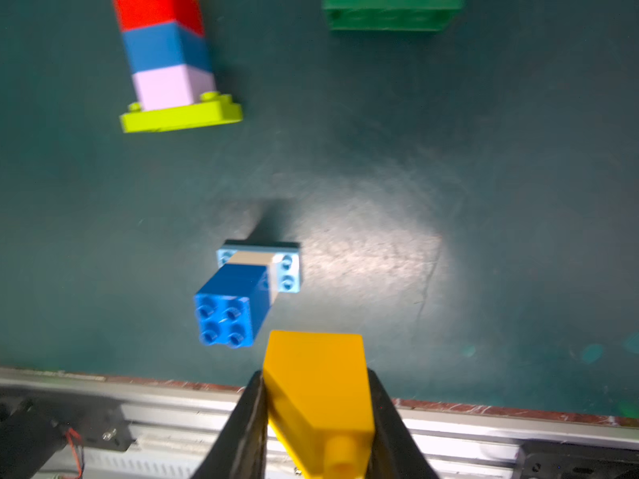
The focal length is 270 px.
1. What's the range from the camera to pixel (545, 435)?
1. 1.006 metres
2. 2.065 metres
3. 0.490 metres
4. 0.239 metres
4
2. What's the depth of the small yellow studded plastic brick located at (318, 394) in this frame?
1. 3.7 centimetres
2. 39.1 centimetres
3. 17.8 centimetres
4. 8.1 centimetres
4
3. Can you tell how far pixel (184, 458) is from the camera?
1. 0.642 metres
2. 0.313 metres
2
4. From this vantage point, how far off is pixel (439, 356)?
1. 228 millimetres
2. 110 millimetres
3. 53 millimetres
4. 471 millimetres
1
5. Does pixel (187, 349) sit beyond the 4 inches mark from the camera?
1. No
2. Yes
2
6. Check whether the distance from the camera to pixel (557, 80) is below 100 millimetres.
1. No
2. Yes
1
